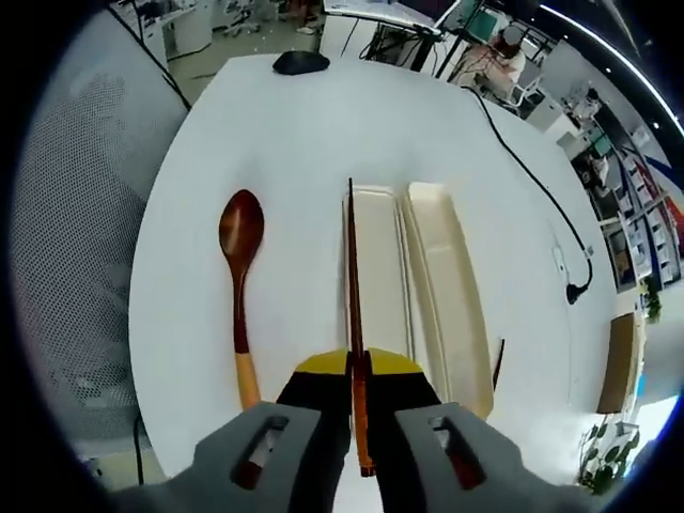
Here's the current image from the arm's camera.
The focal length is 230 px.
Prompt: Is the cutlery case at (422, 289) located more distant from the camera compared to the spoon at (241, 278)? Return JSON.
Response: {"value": true}

